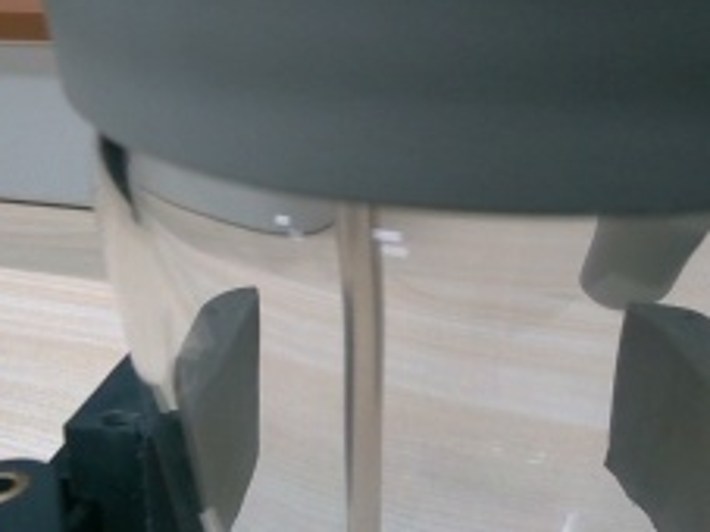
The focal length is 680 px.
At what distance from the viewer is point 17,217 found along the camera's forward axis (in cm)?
34.9

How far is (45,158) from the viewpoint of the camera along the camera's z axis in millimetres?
340

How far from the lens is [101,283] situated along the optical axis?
11.43 inches

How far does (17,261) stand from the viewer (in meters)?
0.311

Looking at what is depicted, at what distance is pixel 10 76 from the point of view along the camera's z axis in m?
0.317

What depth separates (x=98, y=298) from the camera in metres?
0.281

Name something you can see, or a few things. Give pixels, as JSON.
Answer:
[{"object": "jar", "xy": [461, 452]}, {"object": "grey lid", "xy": [523, 42]}]

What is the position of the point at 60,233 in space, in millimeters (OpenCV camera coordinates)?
(-141, -15, 332)

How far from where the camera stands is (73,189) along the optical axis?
1.139ft

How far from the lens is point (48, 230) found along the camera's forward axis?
0.337 meters
